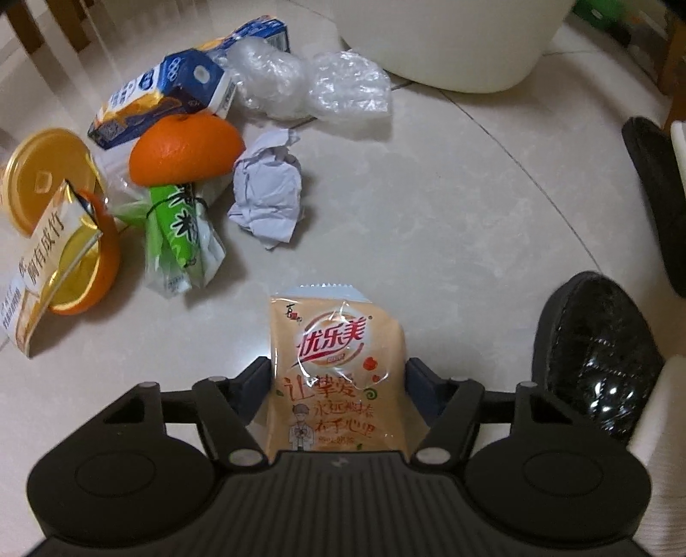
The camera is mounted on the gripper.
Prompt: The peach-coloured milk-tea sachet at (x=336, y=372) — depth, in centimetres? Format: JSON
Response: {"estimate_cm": 12.8}

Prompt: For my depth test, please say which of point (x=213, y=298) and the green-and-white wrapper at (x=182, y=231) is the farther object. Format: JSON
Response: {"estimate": "point (x=213, y=298)"}

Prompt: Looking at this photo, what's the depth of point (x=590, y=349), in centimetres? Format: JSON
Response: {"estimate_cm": 13.8}

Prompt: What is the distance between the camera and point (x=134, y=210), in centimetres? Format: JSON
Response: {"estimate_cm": 14.2}

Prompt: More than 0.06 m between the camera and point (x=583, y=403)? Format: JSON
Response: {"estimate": true}

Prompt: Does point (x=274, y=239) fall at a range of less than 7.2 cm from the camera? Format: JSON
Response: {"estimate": false}

